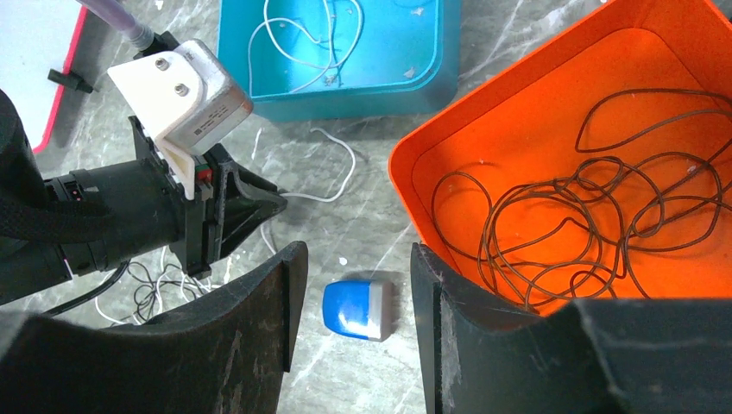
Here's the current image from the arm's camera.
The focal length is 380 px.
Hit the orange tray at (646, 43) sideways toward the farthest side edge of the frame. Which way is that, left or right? left
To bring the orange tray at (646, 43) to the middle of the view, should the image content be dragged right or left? left
